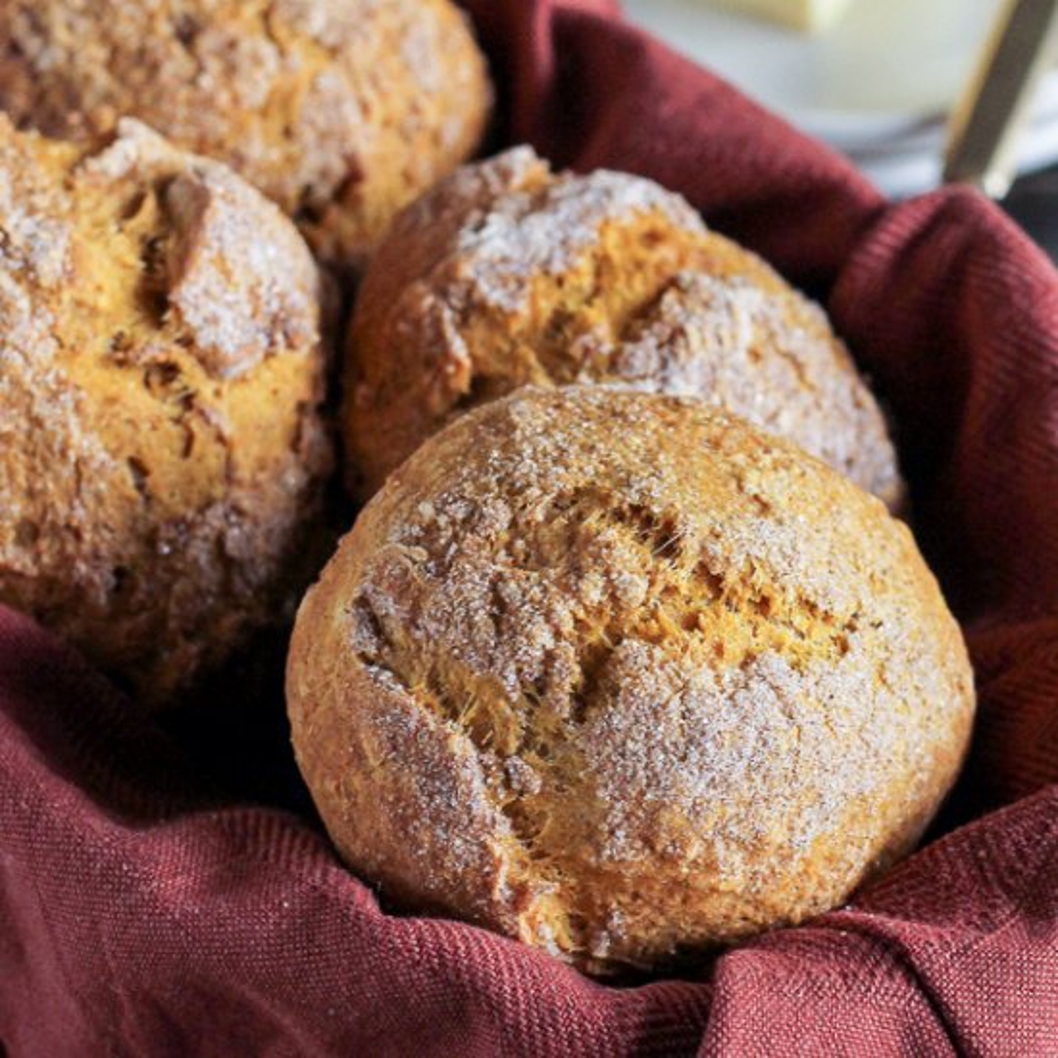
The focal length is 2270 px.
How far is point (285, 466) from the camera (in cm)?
32.0
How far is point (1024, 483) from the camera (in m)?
0.325
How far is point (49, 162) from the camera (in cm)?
31.1
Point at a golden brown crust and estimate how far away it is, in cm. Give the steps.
Pixel: (622, 681)
Edge pixels: (293, 664), (968, 699)
Size in the image = √((968 - 293)² + (699 - 664)²) = 676 px
Actual size ≈ 8.0 cm
Distance from the camera = focal length × actual size / size in the image = 2270 × 8.0 / 676 = 26.9 cm
